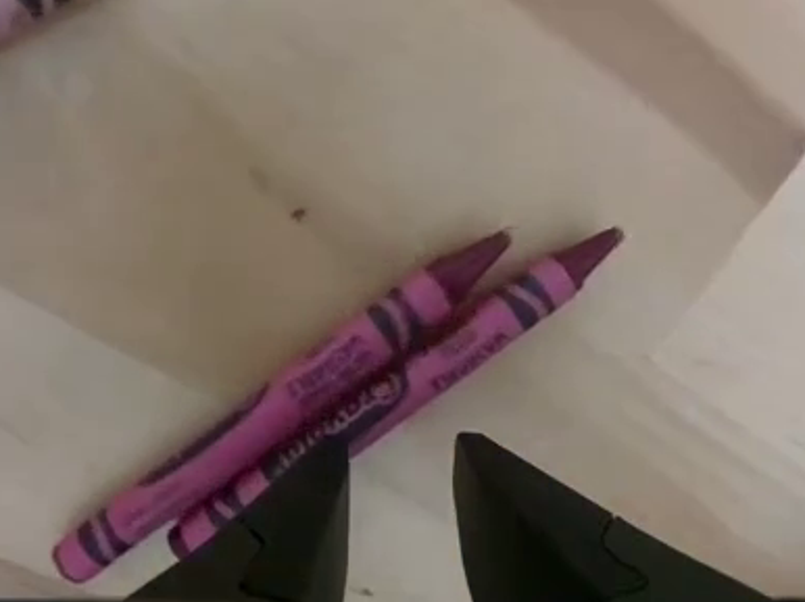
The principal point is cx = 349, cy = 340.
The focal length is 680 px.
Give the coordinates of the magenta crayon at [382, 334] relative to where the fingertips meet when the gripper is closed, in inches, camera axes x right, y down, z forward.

-0.2, -0.8, 0.0

